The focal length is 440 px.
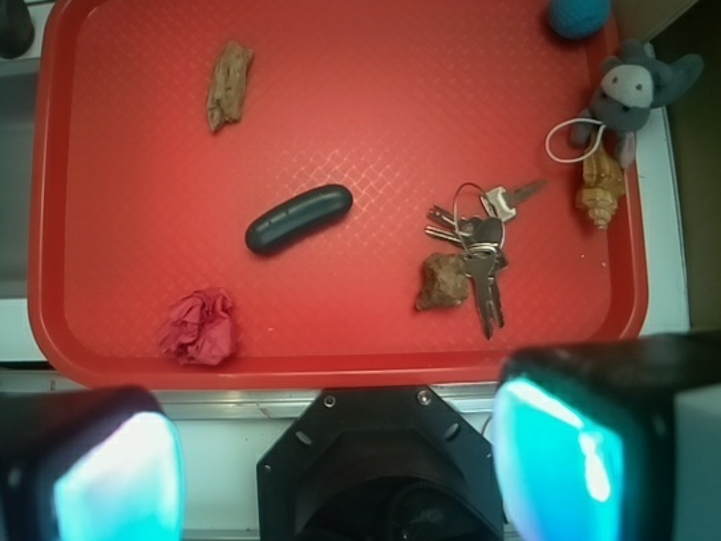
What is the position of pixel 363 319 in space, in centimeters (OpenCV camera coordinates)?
(0.2, 3.2, 29.1)

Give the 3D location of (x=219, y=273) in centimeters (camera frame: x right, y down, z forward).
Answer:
(-9.3, 0.2, 28.6)

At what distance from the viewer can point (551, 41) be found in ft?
1.03

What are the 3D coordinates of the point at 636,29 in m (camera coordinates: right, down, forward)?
(0.190, -0.164, 0.284)

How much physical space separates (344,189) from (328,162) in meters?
0.03

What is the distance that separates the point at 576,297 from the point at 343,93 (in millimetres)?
213

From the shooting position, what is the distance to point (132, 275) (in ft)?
0.93

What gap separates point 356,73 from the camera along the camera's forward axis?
301 mm

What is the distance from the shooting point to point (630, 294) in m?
0.29

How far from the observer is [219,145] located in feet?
0.96

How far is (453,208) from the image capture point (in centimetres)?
29.9

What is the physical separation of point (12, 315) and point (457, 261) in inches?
11.84

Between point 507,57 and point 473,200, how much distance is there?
10.9 cm

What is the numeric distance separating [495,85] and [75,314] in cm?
33.0

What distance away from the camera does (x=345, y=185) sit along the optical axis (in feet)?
0.97

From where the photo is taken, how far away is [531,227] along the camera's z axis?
0.30 metres

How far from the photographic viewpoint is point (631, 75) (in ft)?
0.87

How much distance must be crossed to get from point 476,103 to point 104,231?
27.1 cm
